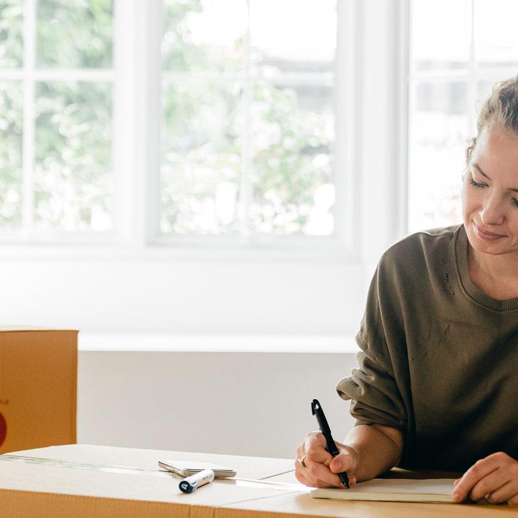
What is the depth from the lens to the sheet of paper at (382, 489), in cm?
367.7
